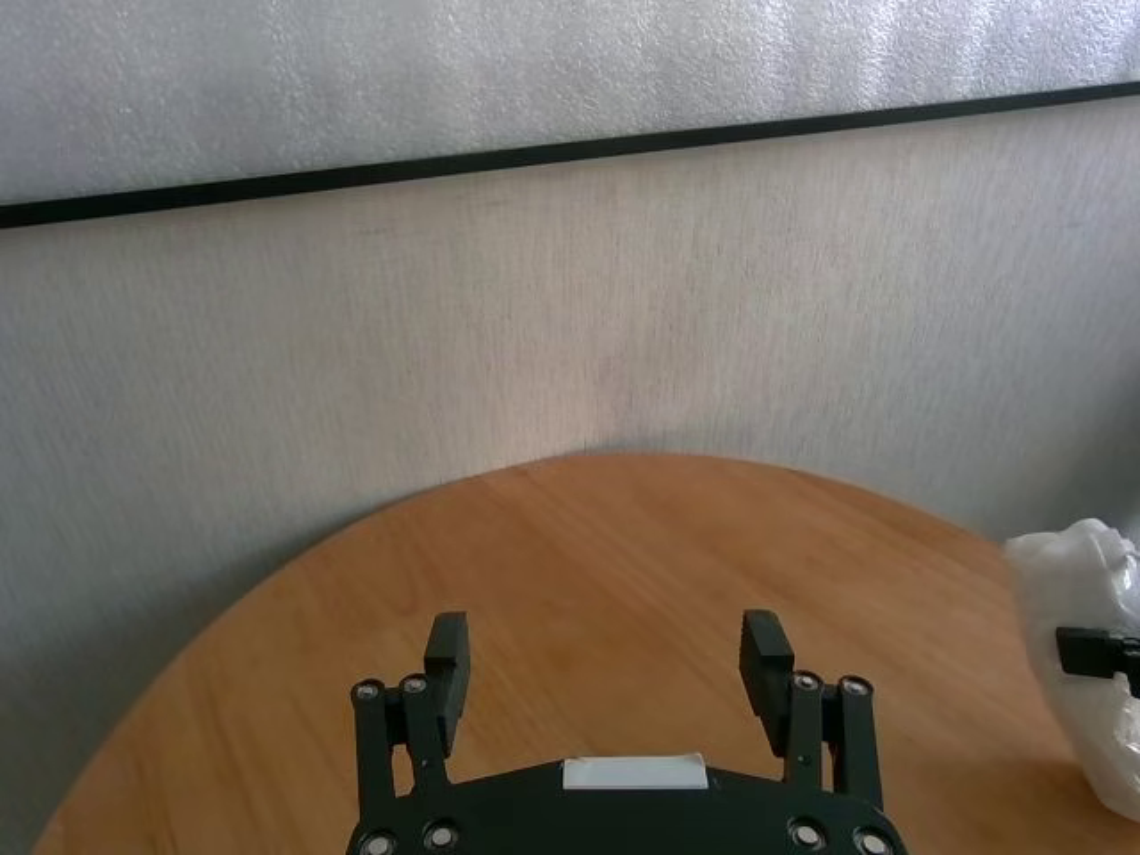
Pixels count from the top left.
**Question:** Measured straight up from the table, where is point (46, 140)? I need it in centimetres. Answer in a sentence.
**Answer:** Relative to the table, the height of point (46, 140) is 27.9 centimeters.

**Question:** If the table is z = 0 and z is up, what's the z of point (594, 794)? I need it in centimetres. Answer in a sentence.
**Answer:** Point (594, 794) is 22.3 centimeters above the table.

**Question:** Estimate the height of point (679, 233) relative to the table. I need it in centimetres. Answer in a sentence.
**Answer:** Point (679, 233) is 17.0 centimeters above the table.

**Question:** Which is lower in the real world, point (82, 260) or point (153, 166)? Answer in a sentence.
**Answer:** The one that's lower is point (82, 260).

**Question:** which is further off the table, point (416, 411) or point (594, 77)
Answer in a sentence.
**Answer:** Of point (416, 411) and point (594, 77), point (594, 77) is higher.

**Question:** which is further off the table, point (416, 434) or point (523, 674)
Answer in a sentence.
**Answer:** The one that's higher is point (416, 434).

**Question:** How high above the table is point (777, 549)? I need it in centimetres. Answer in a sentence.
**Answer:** Point (777, 549) is 0.0 centimeters above the table.

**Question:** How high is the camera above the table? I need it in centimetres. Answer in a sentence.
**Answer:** The camera is 32.7 centimeters above the table.

